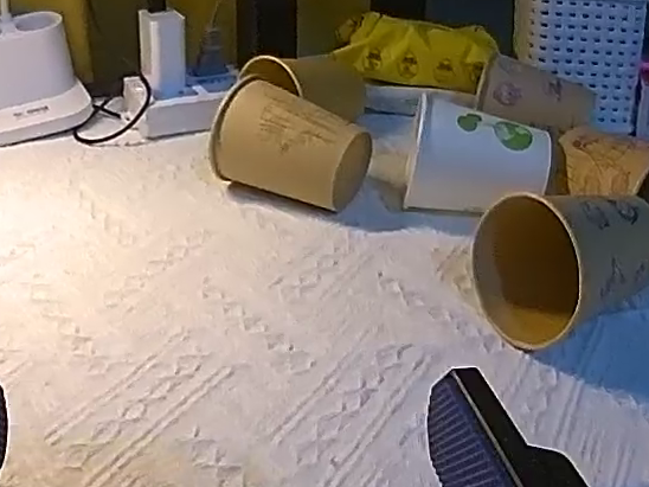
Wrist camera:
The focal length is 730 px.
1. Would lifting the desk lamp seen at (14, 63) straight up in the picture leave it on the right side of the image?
No.
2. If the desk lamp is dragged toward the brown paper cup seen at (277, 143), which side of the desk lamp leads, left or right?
Right.
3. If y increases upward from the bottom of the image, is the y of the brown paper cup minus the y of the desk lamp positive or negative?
Negative.
